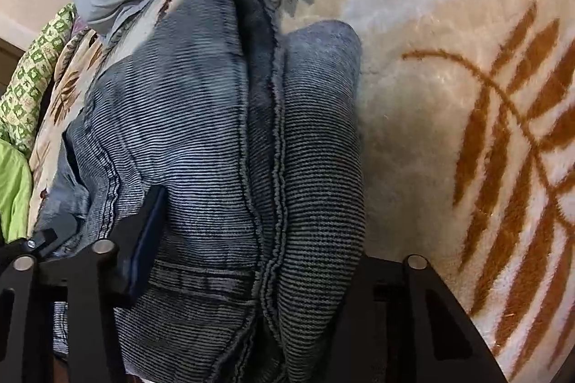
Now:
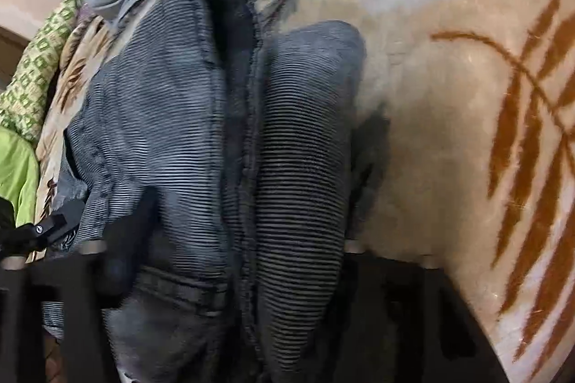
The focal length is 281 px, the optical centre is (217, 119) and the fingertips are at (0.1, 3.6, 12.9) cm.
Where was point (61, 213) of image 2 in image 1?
[52, 227]
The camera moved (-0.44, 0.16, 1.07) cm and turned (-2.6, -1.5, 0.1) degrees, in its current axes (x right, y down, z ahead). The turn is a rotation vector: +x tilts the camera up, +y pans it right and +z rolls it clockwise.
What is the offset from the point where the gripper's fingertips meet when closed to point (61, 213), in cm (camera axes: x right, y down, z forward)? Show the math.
In image 1: (52, 227)
Lens distortion: too large to triangulate
Depth by eye ≈ 16.7 cm
Right of the camera ≈ -10.9 cm
Down from the camera ≈ 6.5 cm
From the fingertips = (right, down, depth) - fingertips = (-10.9, 6.5, 16.7) - (0.1, 3.6, 12.9) = (-11.0, 2.9, 3.8) cm
Is that point where the fingertips would close? no
